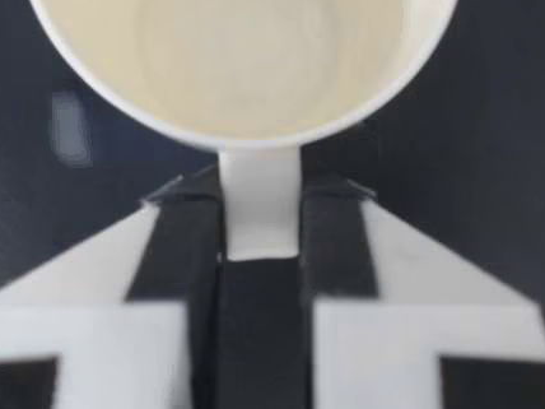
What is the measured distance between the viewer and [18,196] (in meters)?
0.242

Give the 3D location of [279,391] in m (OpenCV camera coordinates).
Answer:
(0.002, 0.057, 0.246)

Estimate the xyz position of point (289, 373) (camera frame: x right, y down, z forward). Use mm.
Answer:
(5, 51, 246)

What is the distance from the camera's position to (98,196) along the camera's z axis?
23.9cm

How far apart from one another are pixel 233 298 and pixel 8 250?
2.73 inches

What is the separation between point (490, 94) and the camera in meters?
0.234

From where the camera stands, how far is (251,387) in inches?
9.73

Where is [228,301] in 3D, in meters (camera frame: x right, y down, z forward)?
(-0.013, 0.029, 0.246)

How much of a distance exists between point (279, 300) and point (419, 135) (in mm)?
64

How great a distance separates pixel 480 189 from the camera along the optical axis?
23.6 centimetres

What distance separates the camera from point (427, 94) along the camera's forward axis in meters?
0.236

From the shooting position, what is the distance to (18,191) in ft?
0.793

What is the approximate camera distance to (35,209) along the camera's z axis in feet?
0.792

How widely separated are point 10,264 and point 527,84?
16.0 centimetres

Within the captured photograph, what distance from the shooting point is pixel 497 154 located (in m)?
0.235
